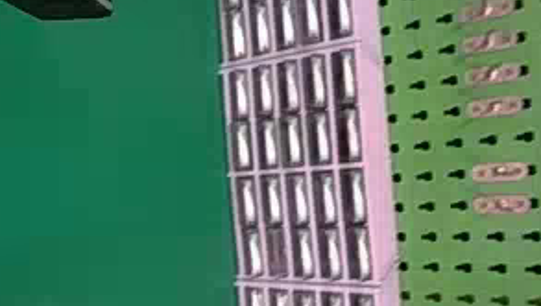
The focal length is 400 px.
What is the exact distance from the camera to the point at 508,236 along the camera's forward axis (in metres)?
0.57

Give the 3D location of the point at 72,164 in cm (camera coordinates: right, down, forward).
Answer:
(-19.7, 1.2, 41.6)

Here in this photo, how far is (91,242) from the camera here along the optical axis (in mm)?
421

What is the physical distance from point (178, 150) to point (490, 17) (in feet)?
1.65

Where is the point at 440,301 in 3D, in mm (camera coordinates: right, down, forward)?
(276, 242, 617)

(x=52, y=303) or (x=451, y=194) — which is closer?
(x=52, y=303)

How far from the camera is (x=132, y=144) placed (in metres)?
0.48

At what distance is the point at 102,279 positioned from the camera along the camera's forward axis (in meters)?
0.43

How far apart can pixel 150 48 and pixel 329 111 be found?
24.3 cm

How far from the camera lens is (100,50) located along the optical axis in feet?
1.50

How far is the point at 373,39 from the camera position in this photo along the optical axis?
2.034 ft

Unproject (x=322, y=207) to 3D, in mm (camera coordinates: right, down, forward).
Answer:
(73, 76, 550)

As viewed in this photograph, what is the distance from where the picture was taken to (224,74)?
62.6 centimetres

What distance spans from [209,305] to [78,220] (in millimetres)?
232

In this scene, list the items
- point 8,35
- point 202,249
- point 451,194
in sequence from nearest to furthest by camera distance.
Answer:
point 8,35
point 202,249
point 451,194

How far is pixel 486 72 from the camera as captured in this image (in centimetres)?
58.7

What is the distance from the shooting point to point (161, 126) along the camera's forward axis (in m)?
0.52

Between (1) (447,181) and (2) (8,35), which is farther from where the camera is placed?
(1) (447,181)

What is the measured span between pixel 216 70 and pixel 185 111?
0.10 meters

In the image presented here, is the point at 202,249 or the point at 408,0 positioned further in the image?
the point at 408,0

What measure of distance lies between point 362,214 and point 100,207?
31.6 cm

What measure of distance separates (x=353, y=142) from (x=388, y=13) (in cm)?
27.2

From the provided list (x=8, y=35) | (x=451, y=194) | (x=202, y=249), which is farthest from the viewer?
(x=451, y=194)
